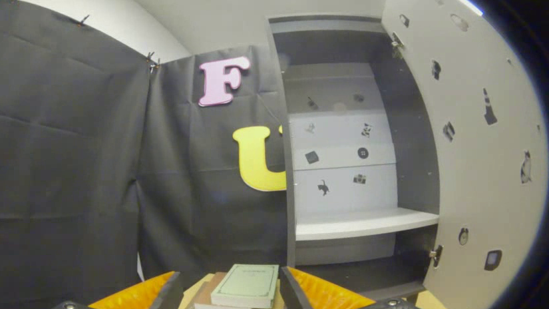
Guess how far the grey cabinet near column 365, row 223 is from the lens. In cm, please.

Around 47.3 cm.

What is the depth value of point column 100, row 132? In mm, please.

Around 729 mm.

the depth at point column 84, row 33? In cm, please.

Around 56.6 cm.

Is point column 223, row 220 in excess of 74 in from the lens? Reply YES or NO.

NO.

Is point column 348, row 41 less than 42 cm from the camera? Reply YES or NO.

NO.

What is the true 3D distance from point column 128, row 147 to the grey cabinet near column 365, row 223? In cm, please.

Around 109.0 cm.

